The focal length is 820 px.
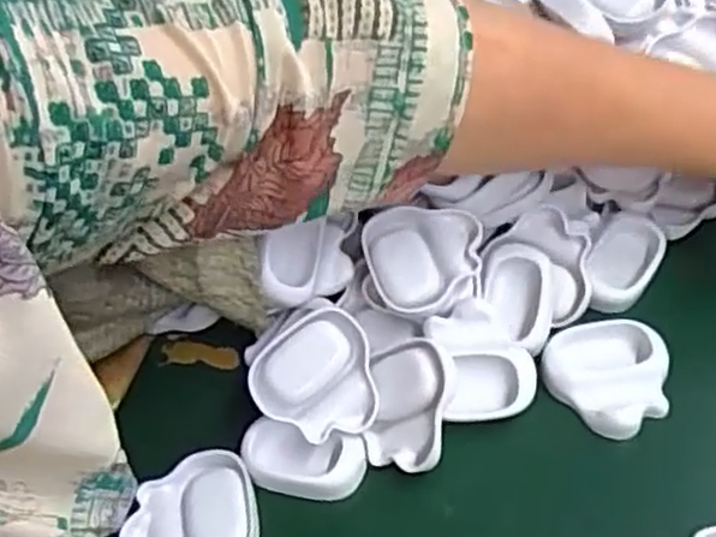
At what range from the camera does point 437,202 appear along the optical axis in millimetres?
454

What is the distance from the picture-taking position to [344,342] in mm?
419

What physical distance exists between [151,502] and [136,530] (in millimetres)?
14

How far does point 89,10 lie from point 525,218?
0.268 meters

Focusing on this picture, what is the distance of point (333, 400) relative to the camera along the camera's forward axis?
415 mm

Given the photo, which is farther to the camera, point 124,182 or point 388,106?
point 388,106

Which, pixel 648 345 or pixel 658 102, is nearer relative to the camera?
pixel 658 102

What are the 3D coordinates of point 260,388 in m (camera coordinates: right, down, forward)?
(-0.050, 0.061, 0.417)

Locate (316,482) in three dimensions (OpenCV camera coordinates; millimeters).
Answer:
(-20, 103, 397)

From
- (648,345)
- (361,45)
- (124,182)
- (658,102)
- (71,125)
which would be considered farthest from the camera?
(648,345)

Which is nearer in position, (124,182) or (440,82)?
(124,182)

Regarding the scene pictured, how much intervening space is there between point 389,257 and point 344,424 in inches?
3.66

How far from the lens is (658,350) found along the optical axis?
42.2 cm

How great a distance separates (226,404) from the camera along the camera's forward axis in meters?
0.466

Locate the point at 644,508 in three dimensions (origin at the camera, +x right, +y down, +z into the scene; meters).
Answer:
(0.130, 0.109, 0.374)

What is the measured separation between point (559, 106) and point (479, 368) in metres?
0.133

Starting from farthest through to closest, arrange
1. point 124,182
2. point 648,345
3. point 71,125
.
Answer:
point 648,345 → point 124,182 → point 71,125

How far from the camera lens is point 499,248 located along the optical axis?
0.457m

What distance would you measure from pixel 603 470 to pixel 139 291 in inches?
9.81

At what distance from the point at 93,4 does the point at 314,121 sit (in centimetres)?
10.2

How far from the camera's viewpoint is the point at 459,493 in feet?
1.287

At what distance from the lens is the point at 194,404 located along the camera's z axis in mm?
469

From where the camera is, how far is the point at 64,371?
0.919 ft
